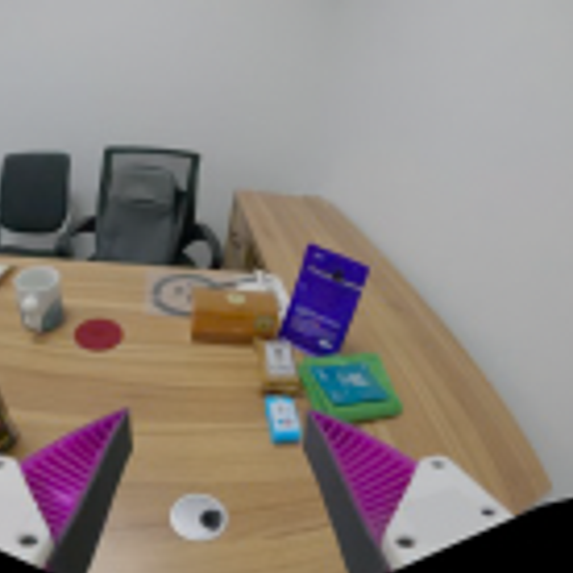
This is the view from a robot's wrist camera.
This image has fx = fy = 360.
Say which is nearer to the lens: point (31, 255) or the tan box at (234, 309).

The tan box at (234, 309)

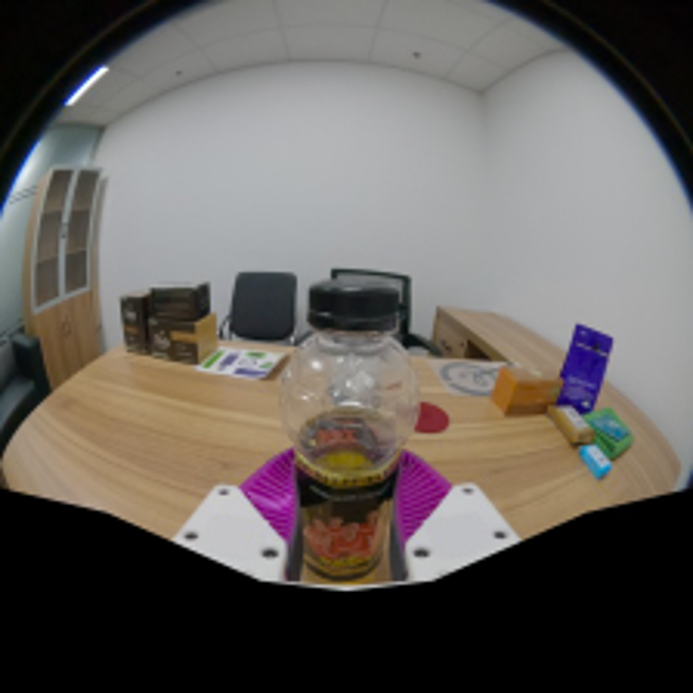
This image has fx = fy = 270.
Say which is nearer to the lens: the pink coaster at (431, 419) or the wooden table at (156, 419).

The wooden table

